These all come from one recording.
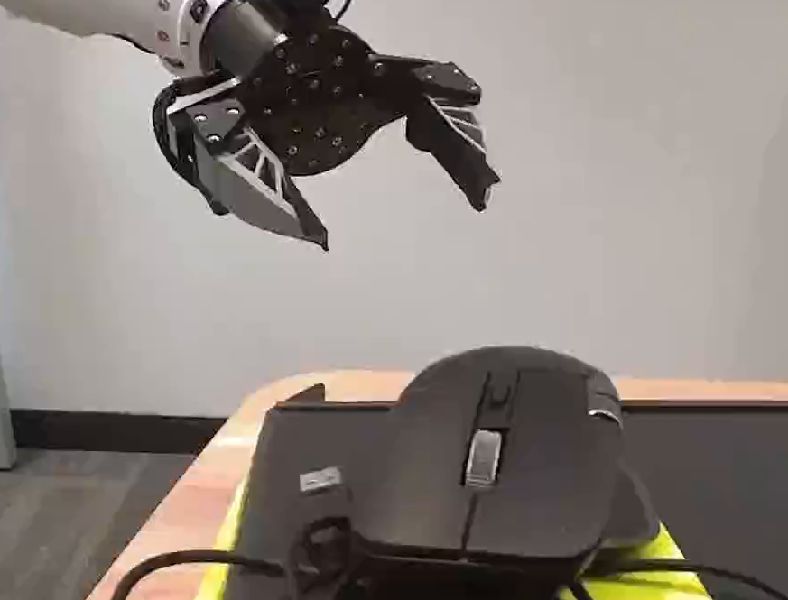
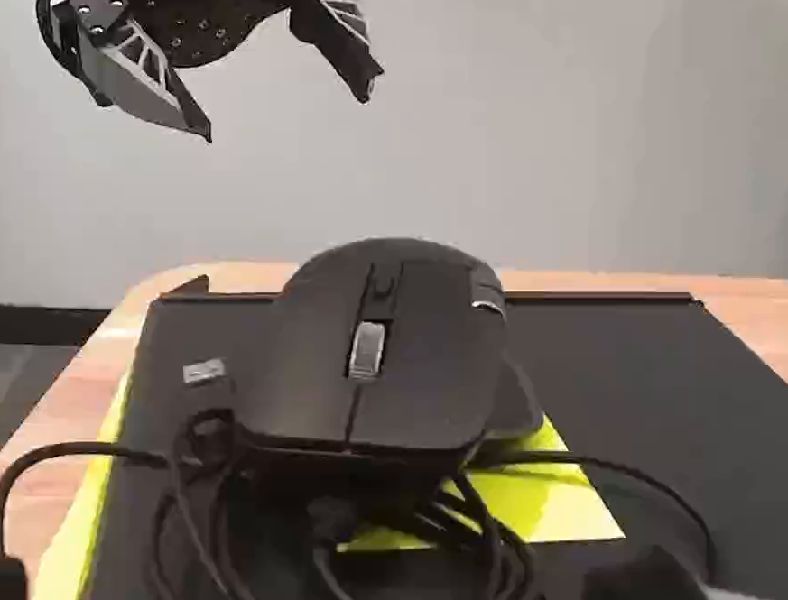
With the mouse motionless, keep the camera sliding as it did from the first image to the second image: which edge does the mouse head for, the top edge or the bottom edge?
The top edge.
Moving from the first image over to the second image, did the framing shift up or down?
Down.
